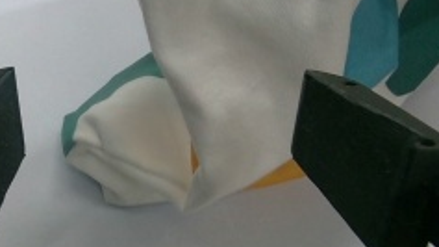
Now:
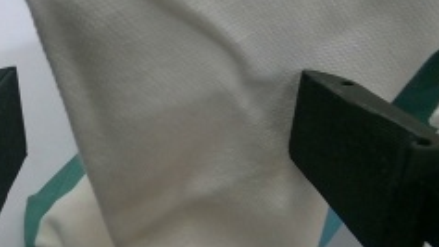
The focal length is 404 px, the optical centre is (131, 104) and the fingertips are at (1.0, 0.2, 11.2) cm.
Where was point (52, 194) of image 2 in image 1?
[89, 104]
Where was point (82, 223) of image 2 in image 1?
[120, 115]
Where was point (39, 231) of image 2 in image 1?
[77, 128]
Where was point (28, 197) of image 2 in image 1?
[65, 116]
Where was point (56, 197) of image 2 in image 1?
[93, 104]
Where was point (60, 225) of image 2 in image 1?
[97, 121]
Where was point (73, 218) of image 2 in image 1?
[110, 113]
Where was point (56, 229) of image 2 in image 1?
[93, 125]
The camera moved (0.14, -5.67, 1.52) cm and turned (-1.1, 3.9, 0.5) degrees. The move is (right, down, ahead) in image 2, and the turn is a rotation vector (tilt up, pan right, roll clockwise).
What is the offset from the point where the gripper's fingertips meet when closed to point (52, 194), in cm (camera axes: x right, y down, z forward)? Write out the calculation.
In image 1: (89, 104)
Lens distortion: small
With the camera's turn undone = (89, 104) rotated by (1.1, -3.9, -0.5) degrees = (61, 97)
Shift in y = 97 - 194 = -97 px
Pixels from centre = 97 - 104 = -7 px
Depth = (focal length * move down - pixels from centre * move ahead) / shift = (404 * (-5.67) - (-7) * 1.52) / (-97) = (-2290.68 - (-10.64)) / (-97) = -2280.04 / (-97) = 23.5 cm
Right of the camera = (x - centre x) * depth / focal length = (52 - 131) * 23.5 / 404 = -4.6 cm
Down from the camera = (y - centre y) * depth / focal length = (194 - 104) * 23.5 / 404 = 5.2 cm
Offset = (right, down, depth) - fingertips = (-4.6, 5.2, 23.5) - (1.0, 0.2, 11.2) = (-5.6, 5.0, 12.3) cm
If I closed now, would that point be between the fingertips? no
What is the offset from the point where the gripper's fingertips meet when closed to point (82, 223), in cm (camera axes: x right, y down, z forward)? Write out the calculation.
In image 1: (120, 115)
Lens distortion: small
With the camera's turn undone = (120, 115) rotated by (1.1, -3.9, -0.5) degrees = (92, 107)
Shift in y = 107 - 223 = -116 px
Pixels from centre = 107 - 104 = 3 px
Depth = (focal length * move down - pixels from centre * move ahead) / shift = (404 * (-5.67) - 3 * 1.52) / (-116) = (-2290.68 - 4.56) / (-116) = -2295.24 / (-116) = 19.8 cm
Right of the camera = (x - centre x) * depth / focal length = (82 - 131) * 19.8 / 404 = -2.4 cm
Down from the camera = (y - centre y) * depth / focal length = (223 - 104) * 19.8 / 404 = 5.8 cm
Offset = (right, down, depth) - fingertips = (-2.4, 5.8, 19.8) - (1.0, 0.2, 11.2) = (-3.4, 5.6, 8.6) cm
If I closed now, would that point be between the fingertips? no
